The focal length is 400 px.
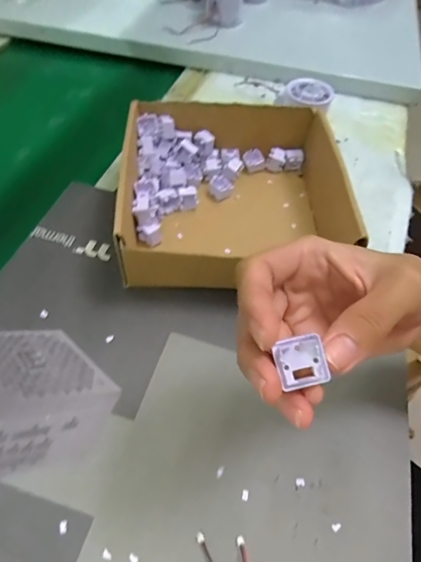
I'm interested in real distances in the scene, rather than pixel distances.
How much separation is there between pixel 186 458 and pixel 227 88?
0.53m

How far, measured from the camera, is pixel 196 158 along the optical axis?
1.489 ft

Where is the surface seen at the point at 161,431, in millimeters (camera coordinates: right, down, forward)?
(-35, 109, 288)

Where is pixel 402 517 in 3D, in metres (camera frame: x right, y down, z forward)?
(0.127, 0.156, 0.263)

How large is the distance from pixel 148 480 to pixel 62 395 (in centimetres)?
8.9

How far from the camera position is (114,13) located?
0.68 meters

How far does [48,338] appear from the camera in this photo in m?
0.33

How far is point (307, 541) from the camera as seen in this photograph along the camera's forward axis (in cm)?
25.4

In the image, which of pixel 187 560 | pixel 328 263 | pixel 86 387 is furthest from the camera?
pixel 86 387

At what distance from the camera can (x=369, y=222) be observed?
429 millimetres

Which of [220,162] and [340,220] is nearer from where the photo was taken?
[340,220]

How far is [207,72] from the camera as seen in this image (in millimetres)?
626

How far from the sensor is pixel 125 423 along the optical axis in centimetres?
29.1

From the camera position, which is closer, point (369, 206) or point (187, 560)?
point (187, 560)

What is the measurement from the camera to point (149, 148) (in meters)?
0.41

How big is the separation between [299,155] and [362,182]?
0.08 meters

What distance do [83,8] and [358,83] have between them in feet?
1.61

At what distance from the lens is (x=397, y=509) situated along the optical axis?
10.45 inches

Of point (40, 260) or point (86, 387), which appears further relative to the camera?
point (40, 260)

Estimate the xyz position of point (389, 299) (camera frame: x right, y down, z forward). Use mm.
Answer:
(78, 8, 175)

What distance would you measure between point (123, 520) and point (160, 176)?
0.31m

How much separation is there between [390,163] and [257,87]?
22.7 cm

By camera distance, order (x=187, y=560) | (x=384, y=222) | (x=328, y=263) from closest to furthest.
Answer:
(x=328, y=263) < (x=187, y=560) < (x=384, y=222)
